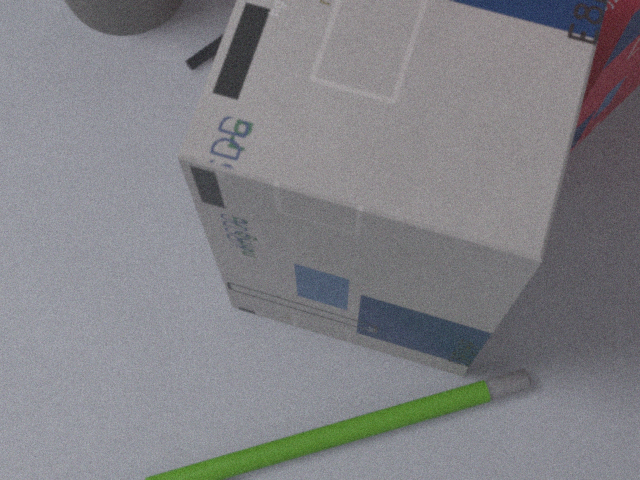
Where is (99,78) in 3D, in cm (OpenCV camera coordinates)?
(-7.9, -5.8, 36.6)

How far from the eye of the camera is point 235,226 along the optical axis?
0.25 m

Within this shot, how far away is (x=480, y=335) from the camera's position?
0.28 metres

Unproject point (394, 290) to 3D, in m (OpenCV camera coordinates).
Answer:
(0.019, 0.013, 0.260)

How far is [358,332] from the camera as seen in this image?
0.32 meters

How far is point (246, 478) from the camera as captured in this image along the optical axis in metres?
0.32

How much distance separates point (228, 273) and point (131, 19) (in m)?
0.11

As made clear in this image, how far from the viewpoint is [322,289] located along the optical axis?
28.1 centimetres

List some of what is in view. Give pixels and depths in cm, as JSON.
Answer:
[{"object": "box", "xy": [388, 162], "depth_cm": 21.4}]

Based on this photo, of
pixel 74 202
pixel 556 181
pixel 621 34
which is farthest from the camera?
pixel 74 202

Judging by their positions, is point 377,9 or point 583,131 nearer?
point 377,9

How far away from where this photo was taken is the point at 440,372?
1.093 feet

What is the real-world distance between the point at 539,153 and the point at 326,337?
0.459 ft

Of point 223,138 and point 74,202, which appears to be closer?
point 223,138

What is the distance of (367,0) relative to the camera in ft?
0.74

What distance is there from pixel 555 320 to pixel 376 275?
0.11m

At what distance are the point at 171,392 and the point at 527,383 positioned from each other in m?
0.11

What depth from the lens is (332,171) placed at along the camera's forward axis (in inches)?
8.40
